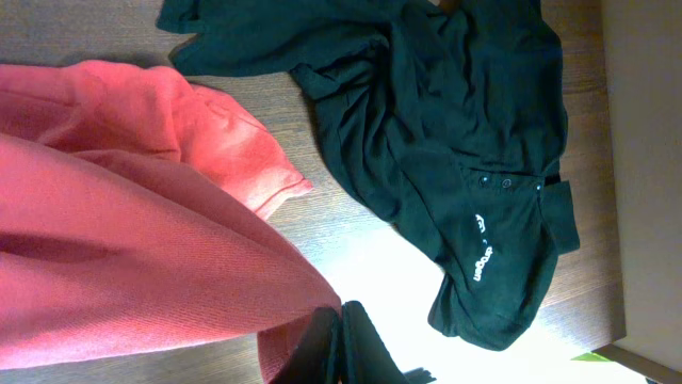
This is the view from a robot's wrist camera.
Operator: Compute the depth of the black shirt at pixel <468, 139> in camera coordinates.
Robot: 43.5 cm.
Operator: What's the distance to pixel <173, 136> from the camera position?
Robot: 30.4 cm.
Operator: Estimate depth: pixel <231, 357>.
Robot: 36.6 cm.
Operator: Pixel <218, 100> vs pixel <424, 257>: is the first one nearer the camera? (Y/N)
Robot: Y.
